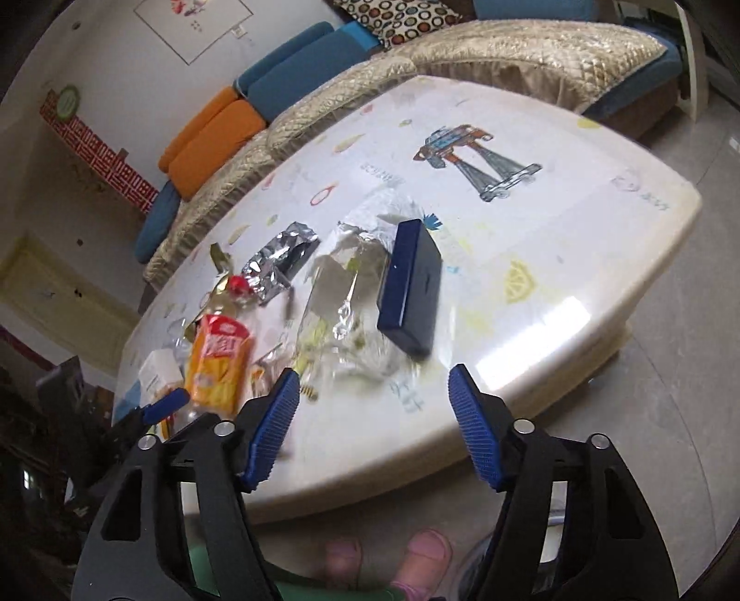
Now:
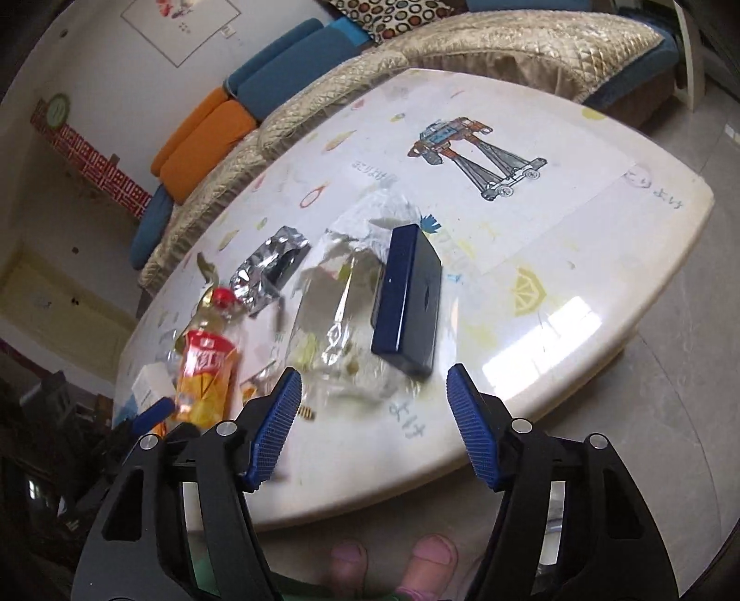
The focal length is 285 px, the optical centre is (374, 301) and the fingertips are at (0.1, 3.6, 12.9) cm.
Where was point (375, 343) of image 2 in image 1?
[380, 322]
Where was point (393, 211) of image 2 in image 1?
[399, 209]
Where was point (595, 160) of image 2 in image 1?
[588, 166]
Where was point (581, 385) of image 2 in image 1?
[576, 384]
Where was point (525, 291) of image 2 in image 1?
[516, 281]
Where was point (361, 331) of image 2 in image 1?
[368, 313]
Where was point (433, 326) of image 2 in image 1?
[433, 312]
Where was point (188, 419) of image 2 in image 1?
[206, 400]
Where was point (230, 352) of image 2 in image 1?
[246, 338]
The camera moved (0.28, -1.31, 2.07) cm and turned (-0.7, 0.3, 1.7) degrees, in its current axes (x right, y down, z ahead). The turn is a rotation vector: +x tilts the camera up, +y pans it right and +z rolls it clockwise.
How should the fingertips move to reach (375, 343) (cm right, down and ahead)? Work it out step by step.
Same point in image 1: (380, 322)
Lens distortion: small
Corrected for the turn = (380, 322) rotated by (0.7, -0.3, -1.7) degrees = (379, 318)
Parallax in y = 318 - 343 = -25 px
Pixels from centre = 318 - 301 = 17 px
Depth = (focal length * move down - pixels from centre * move ahead) / parallax = (285 * (-1.31) - 17 * 2.07) / (-25) = (-373.35 - 35.19) / (-25) = -408.54 / (-25) = 16.3 cm
Right of the camera = (x - centre x) * depth / focal length = (375 - 374) * 16.3 / 285 = 0.1 cm
Down from the camera = (y - centre y) * depth / focal length = (343 - 301) * 16.3 / 285 = 2.4 cm
From the fingertips = (right, down, depth) - fingertips = (0.1, 2.4, 16.3) - (0.1, 3.6, 12.9) = (0.0, -1.2, 3.4) cm
Would closing now pinch that exact spot? no
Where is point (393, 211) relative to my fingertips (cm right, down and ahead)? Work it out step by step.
Same point in image 1: (399, 209)
Lens distortion: small
Corrected for the turn = (399, 209) rotated by (0.7, -0.3, -1.7) degrees = (395, 204)
Parallax in y = 204 - 211 = -7 px, too small to triangulate
Estimated depth ≈ 20.9 cm
Right of the camera ≈ 1.4 cm
Down from the camera ≈ -6.9 cm
From the fingertips = (right, down, depth) - fingertips = (1.4, -6.9, 20.9) - (0.1, 3.6, 12.9) = (1.3, -10.5, 8.0) cm
Would closing now pinch that exact spot? no
